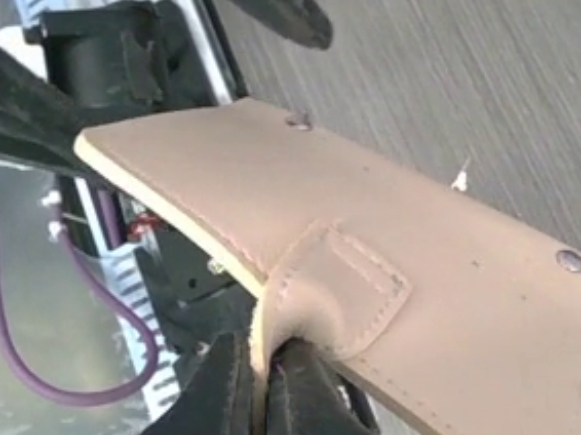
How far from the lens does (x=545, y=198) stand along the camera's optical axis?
0.497m

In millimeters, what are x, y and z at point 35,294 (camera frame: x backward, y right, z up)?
(-612, -177, -54)

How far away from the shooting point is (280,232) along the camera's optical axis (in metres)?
0.155

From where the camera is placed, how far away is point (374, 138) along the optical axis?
1.769ft

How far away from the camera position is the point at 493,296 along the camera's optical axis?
0.536 feet

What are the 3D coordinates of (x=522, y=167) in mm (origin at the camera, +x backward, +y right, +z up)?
(-504, 131, 28)

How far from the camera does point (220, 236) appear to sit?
15.0 centimetres

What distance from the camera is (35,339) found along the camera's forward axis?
23.88 inches

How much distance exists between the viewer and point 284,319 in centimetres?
12.9

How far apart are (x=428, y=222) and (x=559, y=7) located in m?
0.374

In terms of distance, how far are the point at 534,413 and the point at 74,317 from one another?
19.23 inches

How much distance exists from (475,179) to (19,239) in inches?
12.59

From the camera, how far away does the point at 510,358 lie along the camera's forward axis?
0.152 m

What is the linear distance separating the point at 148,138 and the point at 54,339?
45.3 centimetres

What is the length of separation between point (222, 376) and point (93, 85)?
35.9 centimetres

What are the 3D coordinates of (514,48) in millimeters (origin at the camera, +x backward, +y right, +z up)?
(-516, 129, 97)

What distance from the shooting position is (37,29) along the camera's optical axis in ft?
1.494

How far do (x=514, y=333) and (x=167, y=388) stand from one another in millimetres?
430
